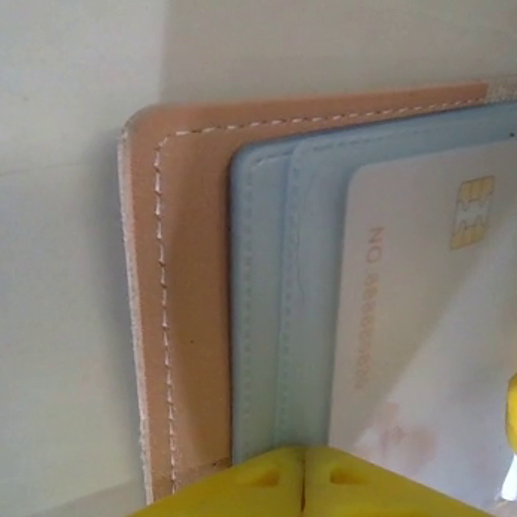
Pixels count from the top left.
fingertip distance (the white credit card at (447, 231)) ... 4.6 cm.
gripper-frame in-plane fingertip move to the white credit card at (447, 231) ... 2.3 cm to the right, 3.5 cm up.
